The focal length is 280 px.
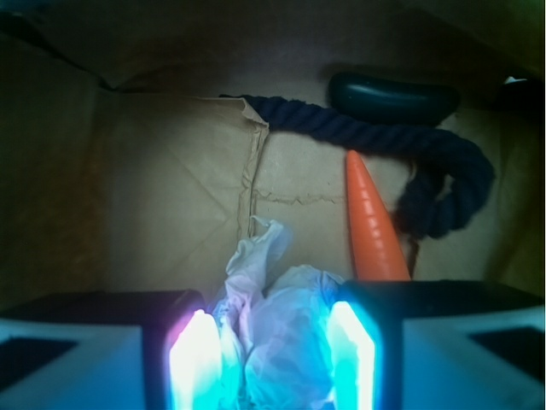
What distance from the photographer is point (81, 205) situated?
0.556 ft

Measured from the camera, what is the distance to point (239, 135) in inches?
7.05

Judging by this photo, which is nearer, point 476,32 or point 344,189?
point 476,32

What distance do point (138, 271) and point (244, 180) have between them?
0.089m

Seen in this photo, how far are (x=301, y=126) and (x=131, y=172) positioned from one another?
0.371ft

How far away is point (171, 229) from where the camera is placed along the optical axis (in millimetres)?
178

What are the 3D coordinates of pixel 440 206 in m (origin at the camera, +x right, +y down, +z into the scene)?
(0.084, -0.001, 0.126)

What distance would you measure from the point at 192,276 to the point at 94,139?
106 mm

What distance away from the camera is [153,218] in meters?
0.180

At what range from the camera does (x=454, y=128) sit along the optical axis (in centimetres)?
16.3

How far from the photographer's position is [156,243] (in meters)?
0.178

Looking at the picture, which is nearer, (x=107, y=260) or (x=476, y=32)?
(x=476, y=32)

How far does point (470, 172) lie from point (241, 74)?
5.30 inches

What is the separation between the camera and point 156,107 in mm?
185

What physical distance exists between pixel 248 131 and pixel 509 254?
17.7 cm

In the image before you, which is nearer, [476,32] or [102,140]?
[476,32]

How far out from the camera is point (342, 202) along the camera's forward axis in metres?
0.173

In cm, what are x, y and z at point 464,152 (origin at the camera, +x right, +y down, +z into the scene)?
(9.6, -2.6, 12.6)

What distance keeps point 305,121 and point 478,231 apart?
125mm

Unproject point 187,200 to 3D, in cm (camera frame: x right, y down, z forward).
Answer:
(-4.6, -0.5, 17.9)

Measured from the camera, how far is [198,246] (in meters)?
0.176
